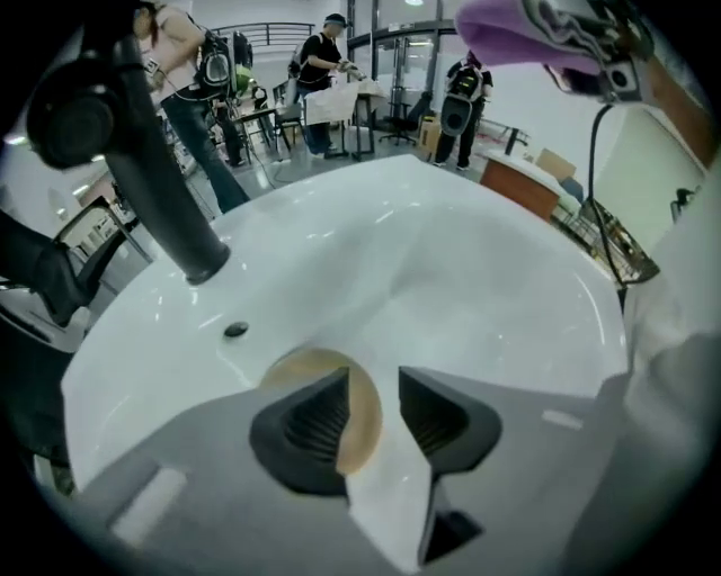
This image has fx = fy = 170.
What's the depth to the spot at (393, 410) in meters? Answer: It's roughly 0.08 metres from the lens.
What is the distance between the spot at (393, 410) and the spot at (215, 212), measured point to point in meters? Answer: I'd say 1.78 metres.
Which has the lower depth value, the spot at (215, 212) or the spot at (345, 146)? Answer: Going with the spot at (215, 212).
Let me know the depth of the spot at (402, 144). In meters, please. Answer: I'd say 2.28 metres.
